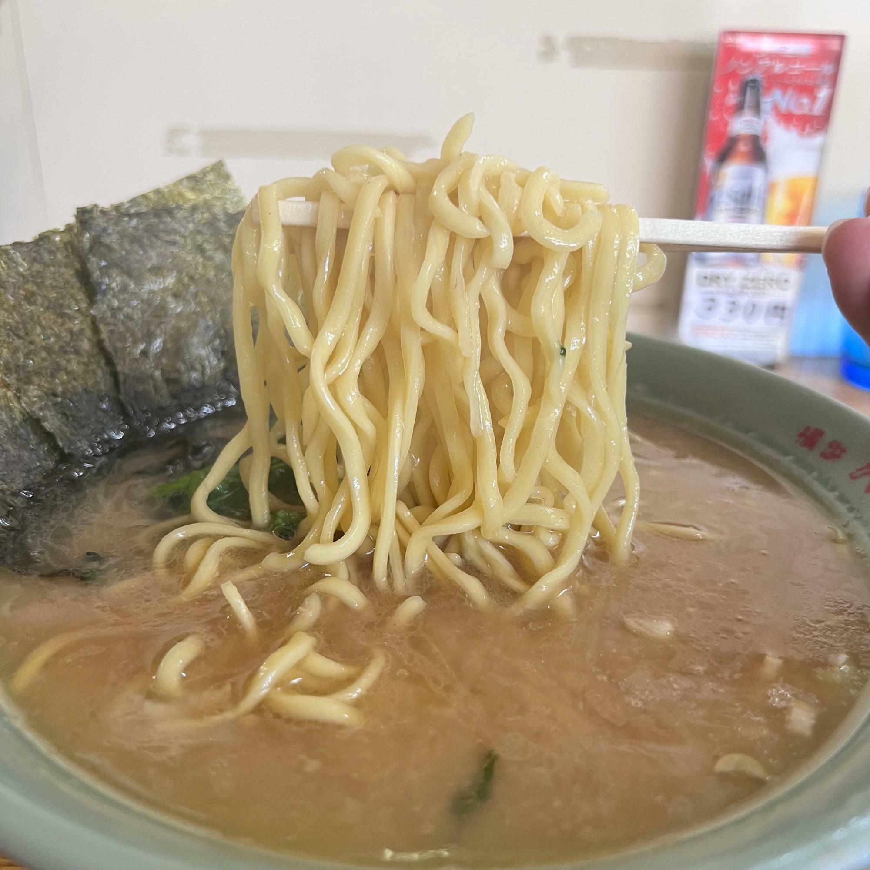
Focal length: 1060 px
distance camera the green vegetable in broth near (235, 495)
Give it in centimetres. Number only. 27.2
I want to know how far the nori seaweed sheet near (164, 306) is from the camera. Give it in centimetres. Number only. 29.5
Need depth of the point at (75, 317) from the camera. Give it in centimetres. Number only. 28.0
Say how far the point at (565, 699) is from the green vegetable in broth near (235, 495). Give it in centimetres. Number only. 10.3
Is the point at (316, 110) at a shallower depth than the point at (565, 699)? no
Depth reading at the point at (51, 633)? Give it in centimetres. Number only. 22.8
